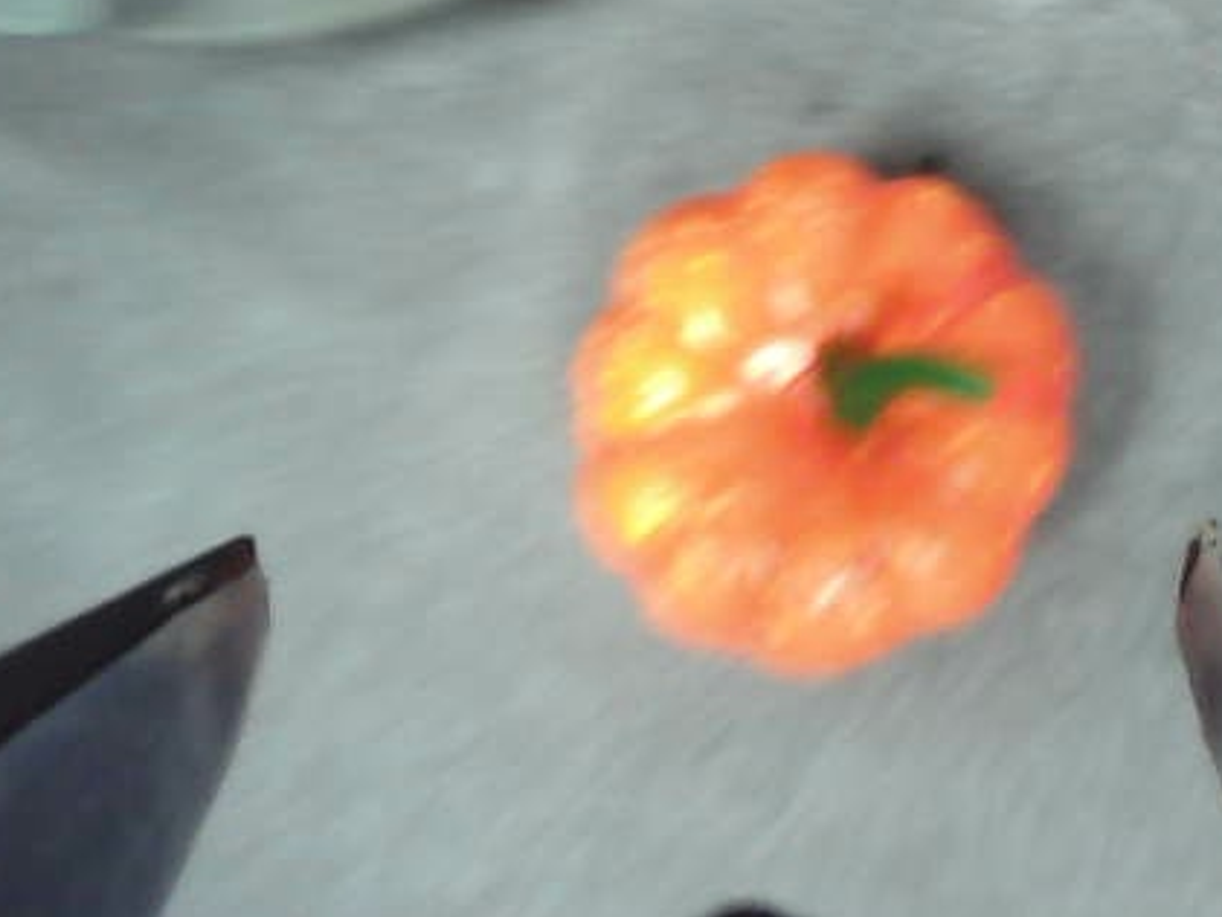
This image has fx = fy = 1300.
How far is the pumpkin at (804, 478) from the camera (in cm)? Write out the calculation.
Actual size ≈ 7.8 cm
Endpoints: (763, 666), (873, 174)
Apparent size = sqrt((873 - 763)^2 + (666 - 174)^2) = 504 px
Distance = focal length * actual size / apparent size = 1300 * 7.8 / 504 = 20.1 cm
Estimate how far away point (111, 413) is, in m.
0.267
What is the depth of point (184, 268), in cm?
27.0
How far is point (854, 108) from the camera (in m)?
0.253
